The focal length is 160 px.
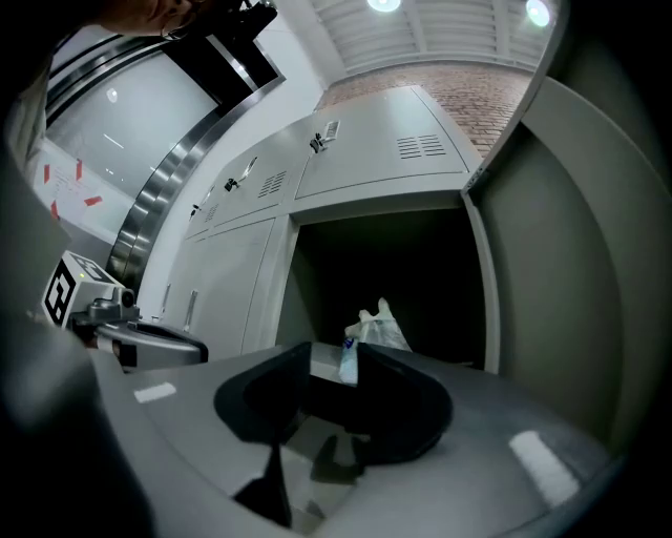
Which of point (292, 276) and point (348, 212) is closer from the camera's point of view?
point (348, 212)

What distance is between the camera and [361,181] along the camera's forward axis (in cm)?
21.0

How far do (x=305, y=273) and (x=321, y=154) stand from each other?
0.242 metres

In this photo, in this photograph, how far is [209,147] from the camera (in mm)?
557

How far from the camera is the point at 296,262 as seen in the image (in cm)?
30.0

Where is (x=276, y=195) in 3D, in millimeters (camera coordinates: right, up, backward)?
(-114, 135, -281)

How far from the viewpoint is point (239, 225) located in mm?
299

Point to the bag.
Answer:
[378, 328]

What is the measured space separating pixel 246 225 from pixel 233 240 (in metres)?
0.041

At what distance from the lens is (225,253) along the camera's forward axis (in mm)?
286

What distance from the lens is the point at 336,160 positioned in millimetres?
251

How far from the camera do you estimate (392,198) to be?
0.185m

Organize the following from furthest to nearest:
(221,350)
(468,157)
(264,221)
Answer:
(264,221)
(221,350)
(468,157)

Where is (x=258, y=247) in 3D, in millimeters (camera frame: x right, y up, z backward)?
(-127, 30, -245)

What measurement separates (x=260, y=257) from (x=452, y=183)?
0.283m

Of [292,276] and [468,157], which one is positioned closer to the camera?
[468,157]

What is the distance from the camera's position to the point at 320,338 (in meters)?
0.360

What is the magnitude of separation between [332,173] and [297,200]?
72mm
